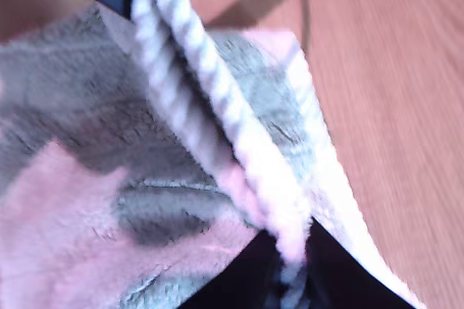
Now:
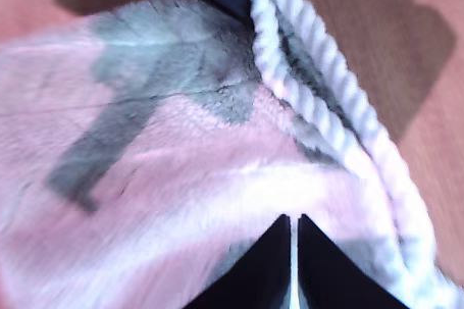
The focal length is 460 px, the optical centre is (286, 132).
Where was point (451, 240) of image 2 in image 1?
[398, 237]
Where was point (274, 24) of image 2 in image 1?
moved
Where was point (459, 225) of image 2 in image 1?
[405, 226]
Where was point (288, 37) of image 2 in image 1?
moved
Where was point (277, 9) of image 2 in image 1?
moved
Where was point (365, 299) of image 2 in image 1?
on the gripper
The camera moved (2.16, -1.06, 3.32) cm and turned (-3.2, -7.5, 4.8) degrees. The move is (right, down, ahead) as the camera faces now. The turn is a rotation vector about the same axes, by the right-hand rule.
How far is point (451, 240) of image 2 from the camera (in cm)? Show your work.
Match in image 1: (398, 237)
Lens distortion: small
With the camera's turn undone = (398, 237) rotated by (3.2, 7.5, -4.8) degrees = (470, 202)
Disparity in y = 202 − 240 = -38 px
Pixels from centre = 202 − 132 = 70 px
Depth = (focal length × move down − pixels from centre × move ahead) ÷ disparity = (460 × (-1.06) − 70 × 3.32) ÷ (-38) = (-487.6 − 232.4) ÷ (-38) = -720 ÷ (-38) = 18.9 cm
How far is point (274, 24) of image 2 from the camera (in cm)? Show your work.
Match in image 1: it moved, so can't triangulate
Estimated depth ≈ 14.3 cm
